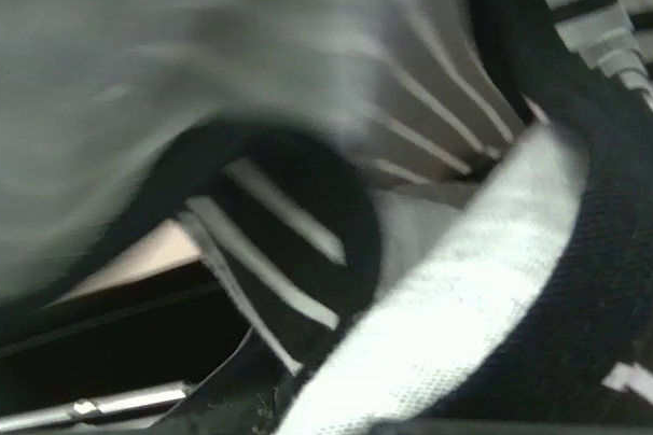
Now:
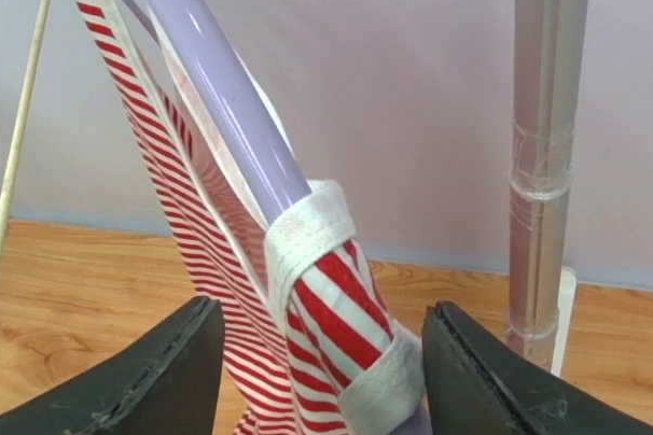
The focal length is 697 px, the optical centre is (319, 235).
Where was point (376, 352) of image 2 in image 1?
moved
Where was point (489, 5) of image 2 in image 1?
out of view
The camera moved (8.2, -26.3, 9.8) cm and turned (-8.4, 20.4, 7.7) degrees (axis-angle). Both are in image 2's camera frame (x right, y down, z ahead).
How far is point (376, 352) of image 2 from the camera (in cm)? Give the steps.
Same point in image 1: it moved, so can't triangulate
Depth ≈ 13.8 cm
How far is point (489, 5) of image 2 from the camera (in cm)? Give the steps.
Same point in image 1: out of view, so can't triangulate
Depth ≈ 43.4 cm
